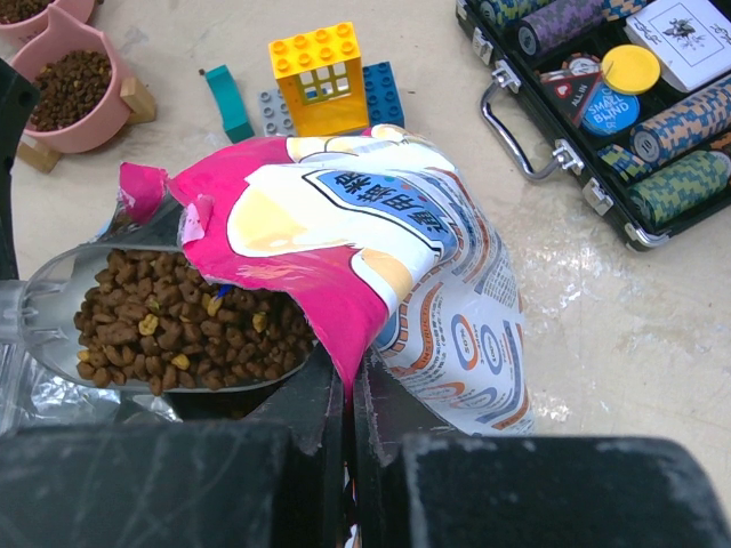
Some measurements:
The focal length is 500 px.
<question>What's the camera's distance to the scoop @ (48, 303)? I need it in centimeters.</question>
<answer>19.4</answer>
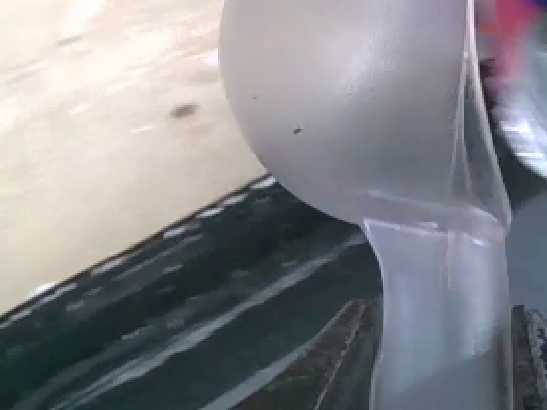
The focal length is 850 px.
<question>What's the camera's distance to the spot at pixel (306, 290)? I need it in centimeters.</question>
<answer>51.8</answer>
